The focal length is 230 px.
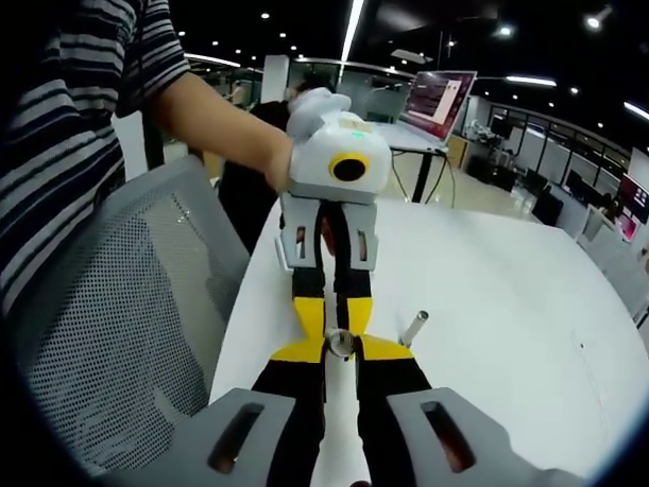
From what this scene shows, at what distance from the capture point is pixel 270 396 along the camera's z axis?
0.182ft

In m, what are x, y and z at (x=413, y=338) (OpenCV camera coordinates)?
(0.104, 0.113, 0.232)

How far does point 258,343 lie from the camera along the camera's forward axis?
218 millimetres

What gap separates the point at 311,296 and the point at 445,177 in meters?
4.110

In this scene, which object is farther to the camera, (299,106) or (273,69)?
(273,69)

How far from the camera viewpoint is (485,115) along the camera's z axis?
146.58 inches

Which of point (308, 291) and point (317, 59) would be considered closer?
point (308, 291)

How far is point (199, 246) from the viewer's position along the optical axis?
0.245 metres

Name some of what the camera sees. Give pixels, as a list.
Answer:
- mesh chair [122, 309]

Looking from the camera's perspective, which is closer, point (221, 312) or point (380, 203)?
point (221, 312)

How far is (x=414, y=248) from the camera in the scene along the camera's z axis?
383 mm

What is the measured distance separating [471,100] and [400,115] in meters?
5.411

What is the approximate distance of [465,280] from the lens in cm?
31.9

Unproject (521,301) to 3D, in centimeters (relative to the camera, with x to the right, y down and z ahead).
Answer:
(34.5, 10.5, 27.4)

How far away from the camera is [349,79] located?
4276mm

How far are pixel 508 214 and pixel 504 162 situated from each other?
1852mm

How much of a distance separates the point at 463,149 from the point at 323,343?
16.349ft

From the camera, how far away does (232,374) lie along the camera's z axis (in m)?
0.183
